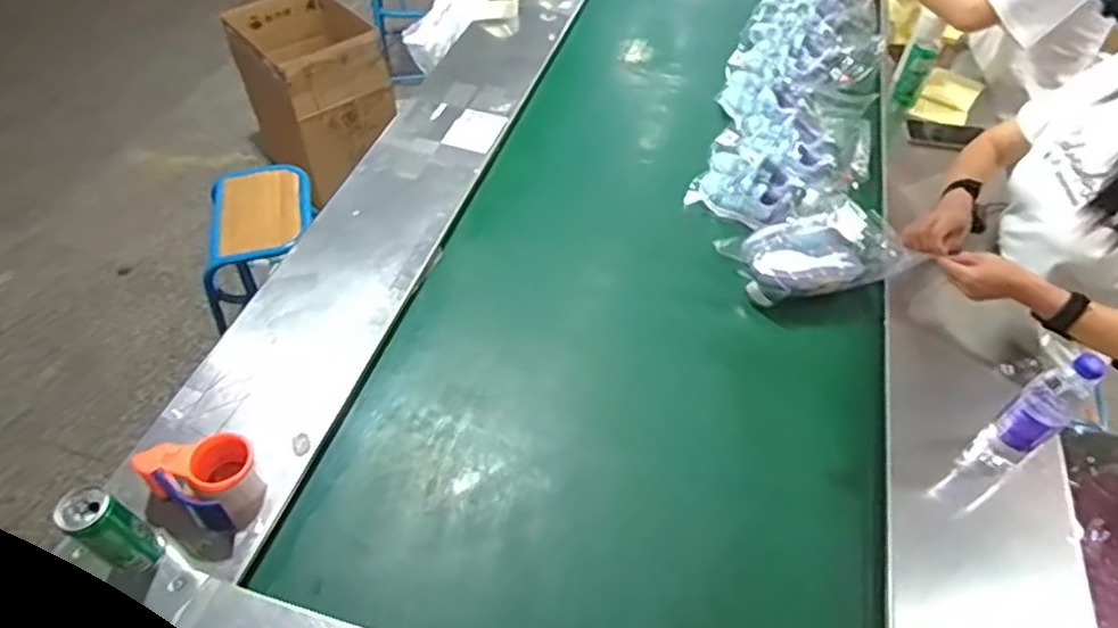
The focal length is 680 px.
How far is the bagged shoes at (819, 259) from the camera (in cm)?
123.6
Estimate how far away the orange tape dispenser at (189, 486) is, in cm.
90.0
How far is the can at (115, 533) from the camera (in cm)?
80.1
